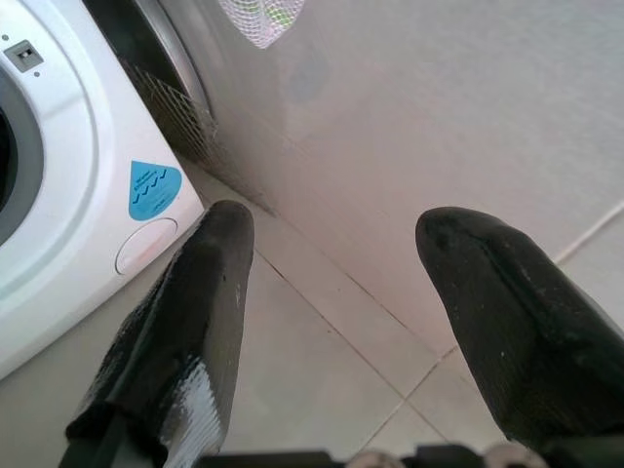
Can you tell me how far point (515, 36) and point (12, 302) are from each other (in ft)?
2.056

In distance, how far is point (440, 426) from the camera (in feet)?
1.965

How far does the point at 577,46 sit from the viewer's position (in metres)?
0.192

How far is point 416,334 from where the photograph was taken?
0.669 meters

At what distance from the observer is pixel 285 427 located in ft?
2.027

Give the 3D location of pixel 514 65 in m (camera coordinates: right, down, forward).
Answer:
(0.116, -0.091, 0.222)

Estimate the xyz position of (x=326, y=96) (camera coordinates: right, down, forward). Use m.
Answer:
(0.016, -0.126, 0.384)

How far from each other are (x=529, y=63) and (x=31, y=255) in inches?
22.61

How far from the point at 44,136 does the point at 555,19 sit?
1.567 ft

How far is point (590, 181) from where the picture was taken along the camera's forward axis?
0.235 metres

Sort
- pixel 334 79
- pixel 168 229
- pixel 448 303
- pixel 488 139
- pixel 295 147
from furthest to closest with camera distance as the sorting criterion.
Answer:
1. pixel 168 229
2. pixel 295 147
3. pixel 334 79
4. pixel 488 139
5. pixel 448 303

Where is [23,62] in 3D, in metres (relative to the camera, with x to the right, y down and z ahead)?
(-0.274, -0.155, 0.377)

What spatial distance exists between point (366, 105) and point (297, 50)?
8.7cm

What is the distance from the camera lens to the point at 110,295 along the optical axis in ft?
2.162

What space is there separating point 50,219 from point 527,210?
20.90 inches

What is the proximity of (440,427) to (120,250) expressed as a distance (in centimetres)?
56.4

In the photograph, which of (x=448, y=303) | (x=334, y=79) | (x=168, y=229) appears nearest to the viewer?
(x=448, y=303)

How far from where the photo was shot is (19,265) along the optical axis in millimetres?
499

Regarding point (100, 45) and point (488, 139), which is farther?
point (100, 45)

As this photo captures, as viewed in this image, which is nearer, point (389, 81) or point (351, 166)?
point (389, 81)

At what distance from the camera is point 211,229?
0.080 m

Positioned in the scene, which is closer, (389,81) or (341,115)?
(389,81)

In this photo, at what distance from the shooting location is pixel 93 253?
1.857 ft
